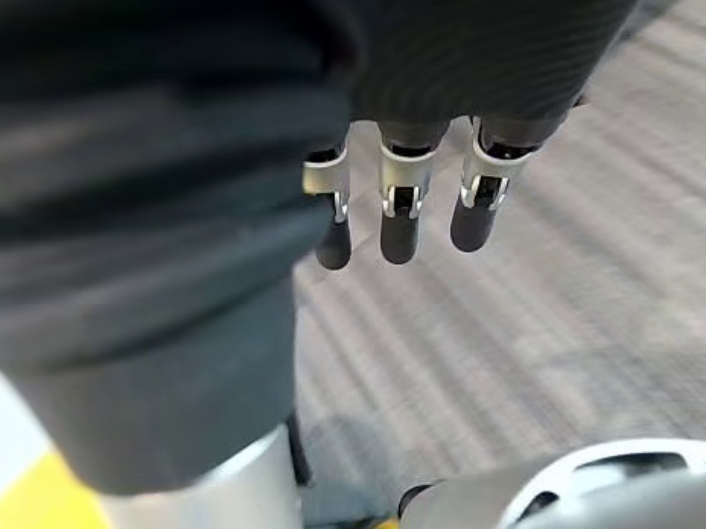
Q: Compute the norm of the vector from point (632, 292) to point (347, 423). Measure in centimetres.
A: 40.3
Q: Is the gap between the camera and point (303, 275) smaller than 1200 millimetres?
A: yes
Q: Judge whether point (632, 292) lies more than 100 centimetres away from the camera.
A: no
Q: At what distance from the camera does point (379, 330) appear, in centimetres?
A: 67.8
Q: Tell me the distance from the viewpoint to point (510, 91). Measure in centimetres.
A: 7.2
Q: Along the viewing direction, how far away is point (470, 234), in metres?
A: 0.168
